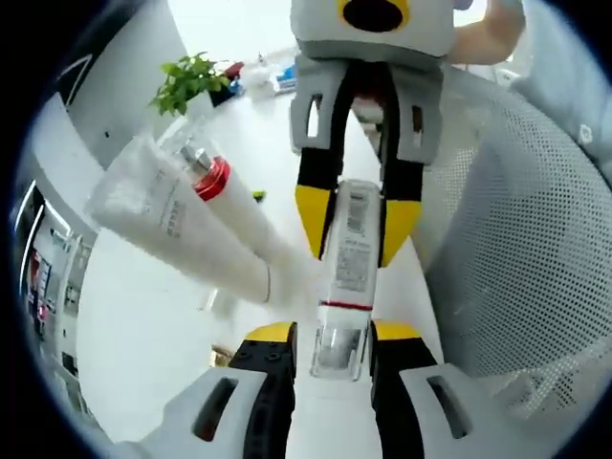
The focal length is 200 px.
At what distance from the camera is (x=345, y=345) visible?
0.085 meters

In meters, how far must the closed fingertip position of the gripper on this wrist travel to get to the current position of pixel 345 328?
0.038

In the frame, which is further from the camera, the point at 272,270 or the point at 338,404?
the point at 272,270

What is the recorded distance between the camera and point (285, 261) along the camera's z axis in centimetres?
22.1

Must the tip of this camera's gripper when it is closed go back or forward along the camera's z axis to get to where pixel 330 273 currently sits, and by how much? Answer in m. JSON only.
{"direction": "back", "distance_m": 0.024}

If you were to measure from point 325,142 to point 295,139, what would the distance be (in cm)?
1.7

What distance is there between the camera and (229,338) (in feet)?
0.598

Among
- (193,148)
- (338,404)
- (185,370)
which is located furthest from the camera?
(185,370)

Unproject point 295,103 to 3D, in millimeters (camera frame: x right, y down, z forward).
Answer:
(-17, -74, 96)

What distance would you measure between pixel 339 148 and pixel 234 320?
19.9 cm

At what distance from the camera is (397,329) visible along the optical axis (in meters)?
0.089

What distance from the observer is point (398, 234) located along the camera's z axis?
111 mm

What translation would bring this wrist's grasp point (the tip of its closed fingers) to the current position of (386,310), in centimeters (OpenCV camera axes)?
(5.9, 1.9, 4.9)

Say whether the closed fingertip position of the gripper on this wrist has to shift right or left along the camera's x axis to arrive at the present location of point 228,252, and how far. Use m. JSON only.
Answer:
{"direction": "left", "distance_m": 0.061}

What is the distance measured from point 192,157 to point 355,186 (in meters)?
0.107

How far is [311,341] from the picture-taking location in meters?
0.171

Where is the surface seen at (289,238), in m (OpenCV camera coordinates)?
(-0.043, 0.004, 0.237)

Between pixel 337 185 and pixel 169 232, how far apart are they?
9.7 centimetres

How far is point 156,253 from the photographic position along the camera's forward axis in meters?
0.069

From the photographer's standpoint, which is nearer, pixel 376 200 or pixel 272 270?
pixel 376 200

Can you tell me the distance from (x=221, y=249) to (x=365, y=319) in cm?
9.4

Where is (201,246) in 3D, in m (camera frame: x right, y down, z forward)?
(-0.069, 0.006, 0.097)

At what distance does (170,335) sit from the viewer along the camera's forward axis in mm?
191

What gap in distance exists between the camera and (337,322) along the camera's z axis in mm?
91

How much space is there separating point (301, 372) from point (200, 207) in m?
0.161

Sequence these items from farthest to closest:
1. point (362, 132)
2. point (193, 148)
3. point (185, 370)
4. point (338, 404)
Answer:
point (362, 132)
point (185, 370)
point (338, 404)
point (193, 148)

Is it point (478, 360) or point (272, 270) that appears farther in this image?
point (272, 270)
